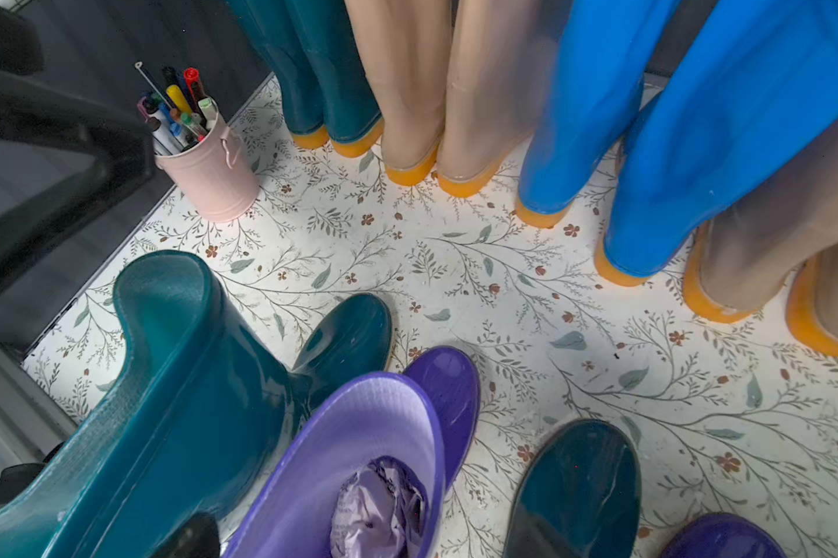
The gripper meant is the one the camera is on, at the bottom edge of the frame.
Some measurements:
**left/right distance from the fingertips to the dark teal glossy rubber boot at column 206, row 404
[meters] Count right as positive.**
-0.071

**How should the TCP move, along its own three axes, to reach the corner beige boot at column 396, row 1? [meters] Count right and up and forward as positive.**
[+0.019, +0.157, +0.336]

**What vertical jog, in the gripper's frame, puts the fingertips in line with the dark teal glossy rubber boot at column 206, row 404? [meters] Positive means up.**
-0.020

